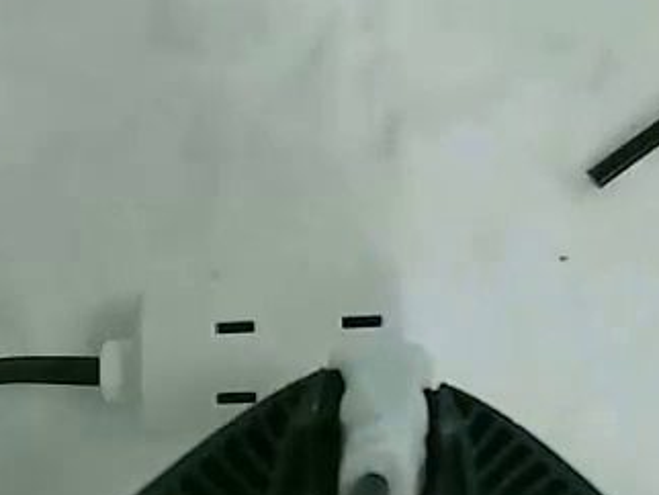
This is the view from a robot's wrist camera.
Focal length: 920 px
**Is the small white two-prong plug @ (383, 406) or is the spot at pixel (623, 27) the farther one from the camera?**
the spot at pixel (623, 27)

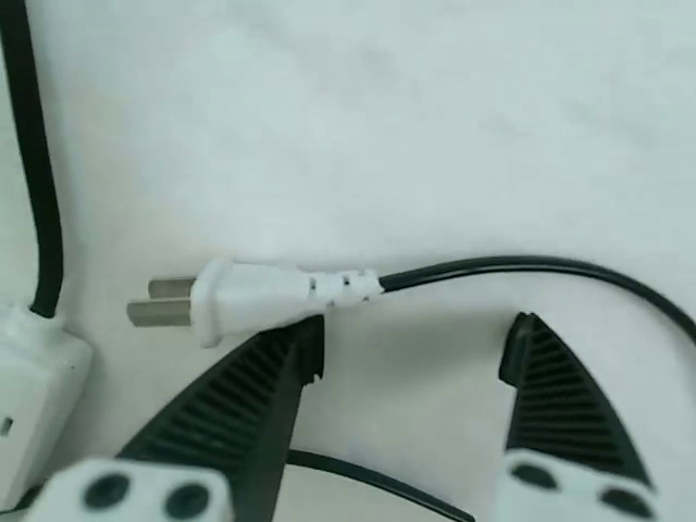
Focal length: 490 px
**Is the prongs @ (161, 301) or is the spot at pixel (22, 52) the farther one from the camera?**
the prongs @ (161, 301)

